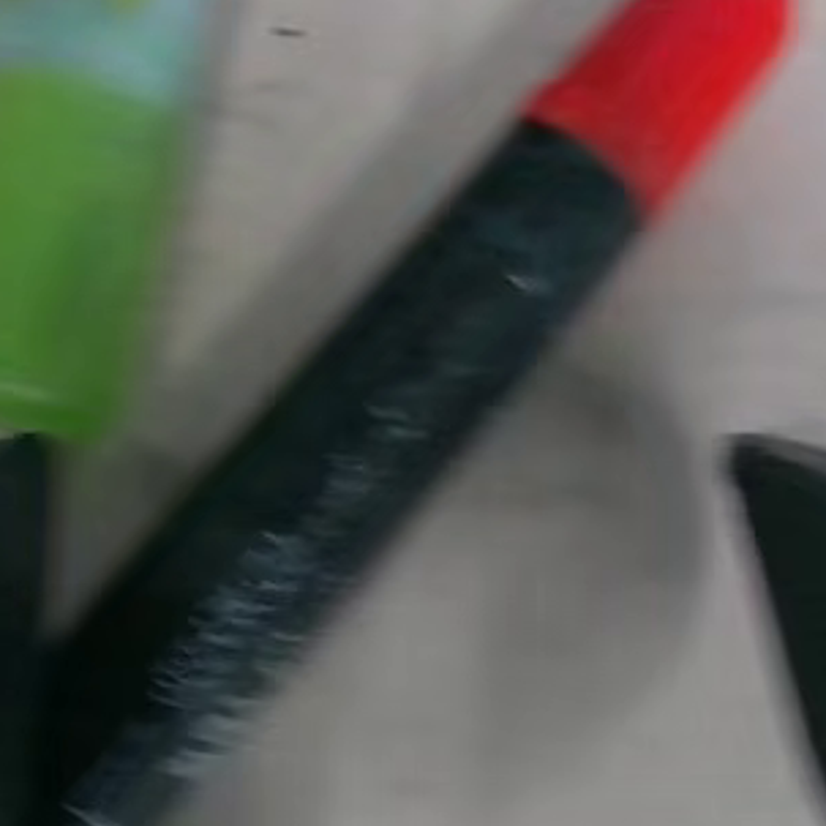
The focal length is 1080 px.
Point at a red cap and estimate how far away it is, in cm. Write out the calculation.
Location: (680, 64)
Opposite edges: (620, 12), (737, 106)
Apparent size = sqrt((737 - 620)**2 + (106 - 12)**2) = 150 px
Actual size ~ 1.5 cm
Distance = focal length * actual size / apparent size = 1080 * 1.5 / 150 = 10.8 cm
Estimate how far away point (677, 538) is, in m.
0.102
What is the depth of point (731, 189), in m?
0.113
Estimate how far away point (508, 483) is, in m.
0.103
